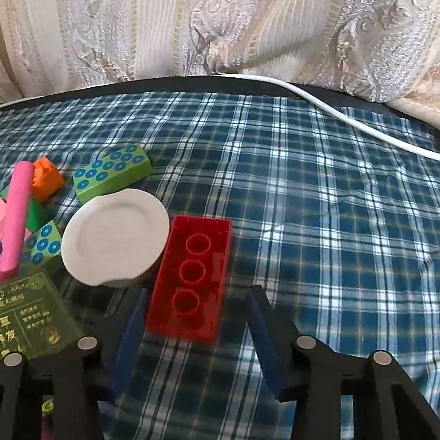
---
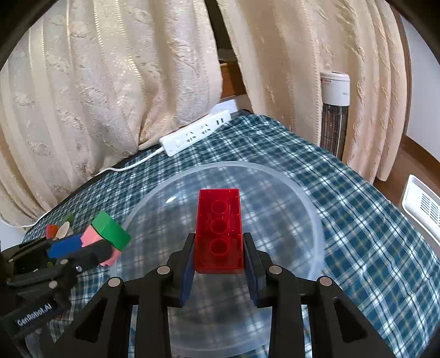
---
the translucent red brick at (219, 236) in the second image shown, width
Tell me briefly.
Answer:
Around 3.3 cm, I'd say.
